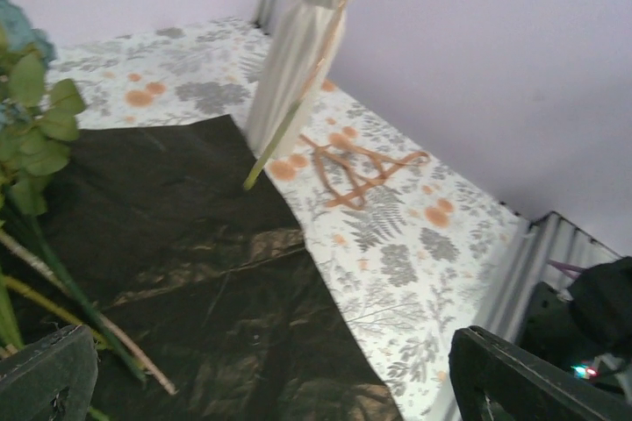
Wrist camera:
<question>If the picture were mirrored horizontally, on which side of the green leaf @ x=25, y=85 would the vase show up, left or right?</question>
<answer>left</answer>
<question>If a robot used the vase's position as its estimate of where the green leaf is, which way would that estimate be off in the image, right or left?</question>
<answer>right</answer>
